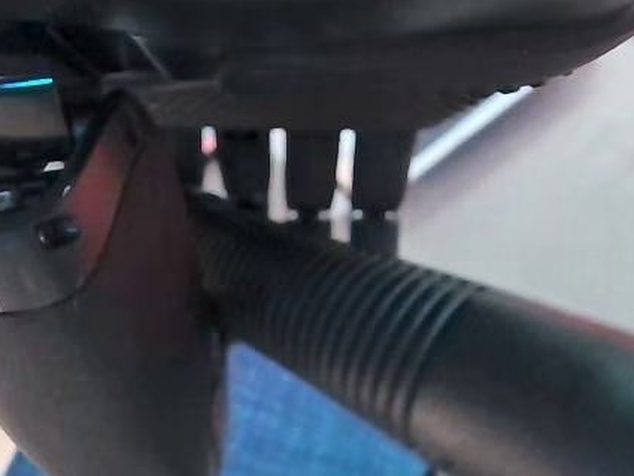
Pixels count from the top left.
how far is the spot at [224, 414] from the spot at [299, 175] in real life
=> 2.5 inches
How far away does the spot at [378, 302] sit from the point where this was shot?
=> 2.9 inches
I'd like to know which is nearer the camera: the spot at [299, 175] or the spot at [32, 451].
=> the spot at [32, 451]
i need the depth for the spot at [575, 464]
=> 2.3 inches
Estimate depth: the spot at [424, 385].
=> 2.6 inches
